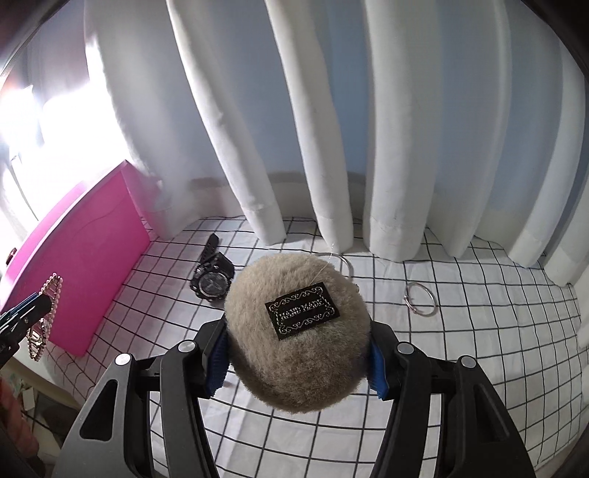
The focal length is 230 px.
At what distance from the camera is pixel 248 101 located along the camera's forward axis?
0.269 m

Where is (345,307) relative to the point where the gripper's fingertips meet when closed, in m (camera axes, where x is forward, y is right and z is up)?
(-0.040, 0.020, 0.013)

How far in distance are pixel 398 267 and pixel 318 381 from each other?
270 mm

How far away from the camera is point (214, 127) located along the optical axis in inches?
9.20

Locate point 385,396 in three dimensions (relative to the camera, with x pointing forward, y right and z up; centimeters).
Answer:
(6.2, 3.1, -5.0)

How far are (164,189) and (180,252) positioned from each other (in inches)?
4.80

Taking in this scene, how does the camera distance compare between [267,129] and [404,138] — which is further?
[267,129]

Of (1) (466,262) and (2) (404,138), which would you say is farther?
(1) (466,262)

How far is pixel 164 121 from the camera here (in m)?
0.298

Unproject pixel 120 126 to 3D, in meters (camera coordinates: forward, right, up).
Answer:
(0.244, -0.282, 0.202)

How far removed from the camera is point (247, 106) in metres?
0.275

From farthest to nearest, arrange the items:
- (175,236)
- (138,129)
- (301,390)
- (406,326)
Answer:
(175,236)
(138,129)
(406,326)
(301,390)

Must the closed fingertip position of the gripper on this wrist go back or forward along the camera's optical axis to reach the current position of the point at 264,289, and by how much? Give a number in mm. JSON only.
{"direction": "back", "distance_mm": 38}

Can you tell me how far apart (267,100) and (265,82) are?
0.090 ft

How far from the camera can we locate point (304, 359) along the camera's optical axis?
7.8 cm

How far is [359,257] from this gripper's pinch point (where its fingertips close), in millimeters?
221

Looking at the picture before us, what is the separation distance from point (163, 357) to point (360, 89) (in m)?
0.334

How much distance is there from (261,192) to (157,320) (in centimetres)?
24.5

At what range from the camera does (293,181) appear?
36.4cm

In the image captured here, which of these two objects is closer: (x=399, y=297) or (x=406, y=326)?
(x=406, y=326)

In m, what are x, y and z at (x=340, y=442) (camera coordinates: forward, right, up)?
(0.162, 0.045, -0.191)

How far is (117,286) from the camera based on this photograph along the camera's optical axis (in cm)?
33.2

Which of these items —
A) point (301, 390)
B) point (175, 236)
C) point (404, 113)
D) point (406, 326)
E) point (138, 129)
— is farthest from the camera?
point (175, 236)

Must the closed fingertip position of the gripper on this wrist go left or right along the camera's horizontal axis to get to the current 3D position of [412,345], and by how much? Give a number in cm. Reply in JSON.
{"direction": "right", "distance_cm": 4.6}

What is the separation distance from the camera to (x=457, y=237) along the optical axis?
273mm

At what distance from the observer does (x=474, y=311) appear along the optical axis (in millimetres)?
231

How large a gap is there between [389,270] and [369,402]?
184 millimetres
